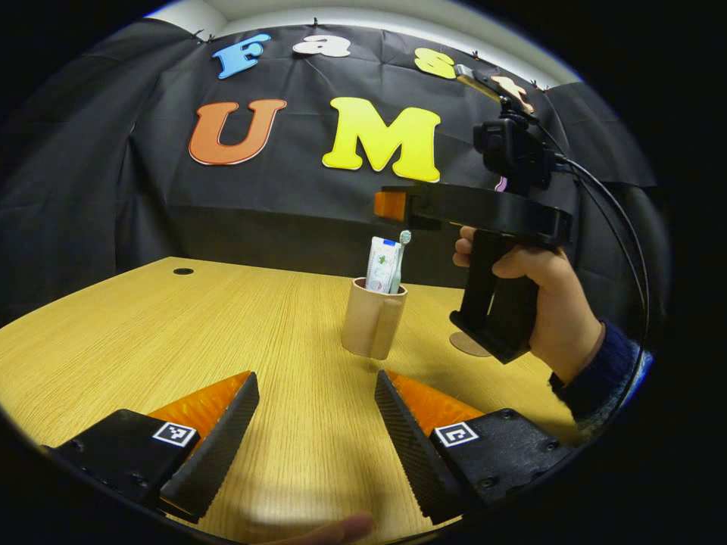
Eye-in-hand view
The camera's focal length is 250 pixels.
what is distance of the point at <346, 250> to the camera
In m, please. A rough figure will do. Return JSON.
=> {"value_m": 0.67}
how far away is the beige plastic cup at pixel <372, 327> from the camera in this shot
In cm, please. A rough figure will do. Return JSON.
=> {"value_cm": 29}
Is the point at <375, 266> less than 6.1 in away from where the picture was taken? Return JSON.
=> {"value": false}
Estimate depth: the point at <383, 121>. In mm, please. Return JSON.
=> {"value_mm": 591}
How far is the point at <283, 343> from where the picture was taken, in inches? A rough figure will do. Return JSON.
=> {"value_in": 11}
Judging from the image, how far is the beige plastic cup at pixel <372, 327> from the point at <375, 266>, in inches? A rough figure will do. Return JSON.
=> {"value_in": 4}
